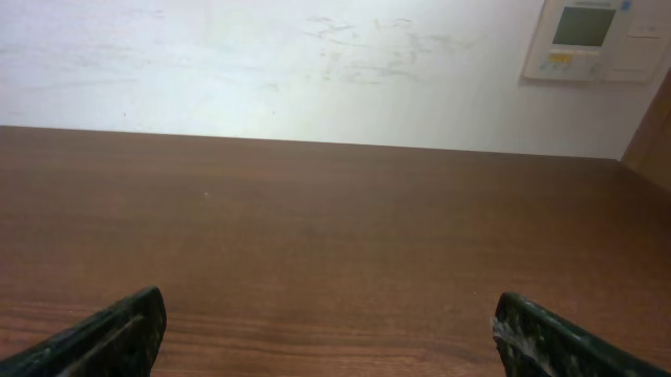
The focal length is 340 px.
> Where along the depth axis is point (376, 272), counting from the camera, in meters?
around 0.347 m
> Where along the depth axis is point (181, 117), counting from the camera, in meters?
around 0.605 m
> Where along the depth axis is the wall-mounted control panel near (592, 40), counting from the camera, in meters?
around 0.533 m
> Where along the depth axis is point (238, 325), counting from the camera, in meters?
around 0.284 m
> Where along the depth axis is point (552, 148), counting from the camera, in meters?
around 0.636 m
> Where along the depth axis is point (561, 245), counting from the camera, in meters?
around 0.406 m
